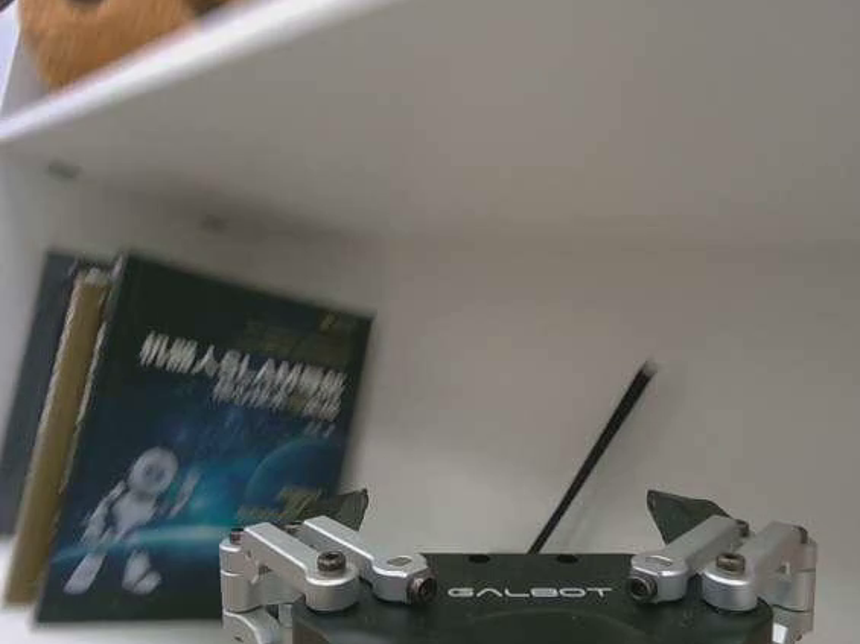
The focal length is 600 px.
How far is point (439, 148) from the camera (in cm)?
26.4
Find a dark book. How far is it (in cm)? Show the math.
Location: (200, 454)
Opposite edges: (160, 620), (248, 288)
Apparent size = sqrt((248 - 160)^2 + (620 - 288)^2) = 343 px
Real size: about 24.9 cm
Distance = focal length * real size / apparent size = 600 * 24.9 / 343 = 43.6 cm
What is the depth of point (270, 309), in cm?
46.1
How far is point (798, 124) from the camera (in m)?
0.177
